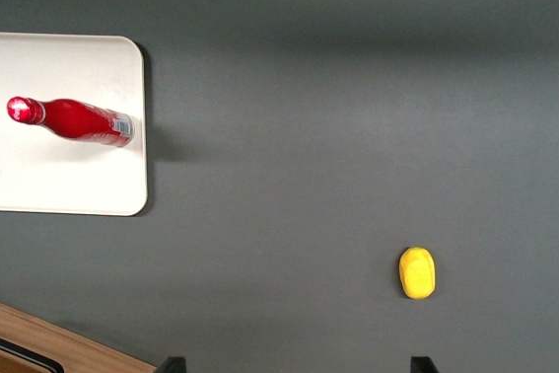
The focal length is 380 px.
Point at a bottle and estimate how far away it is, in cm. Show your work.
Location: (73, 119)
Edges: (65, 137), (75, 101)
Span in the image = √((75 − 65)² + (137 − 101)²) = 37 px
Real span ≈ 4.7 cm
Depth = focal length × real span / span in the image = 380 × 4.7 / 37 = 48.3 cm
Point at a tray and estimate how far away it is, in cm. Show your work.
Location: (51, 174)
Edges: (72, 36), (72, 212)
Span in the image = 212 − 36 = 176 px
Real span ≈ 26.8 cm
Depth = focal length × real span / span in the image = 380 × 26.8 / 176 = 57.9 cm
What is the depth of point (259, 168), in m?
0.587
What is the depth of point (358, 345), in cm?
62.7
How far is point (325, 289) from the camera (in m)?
0.614
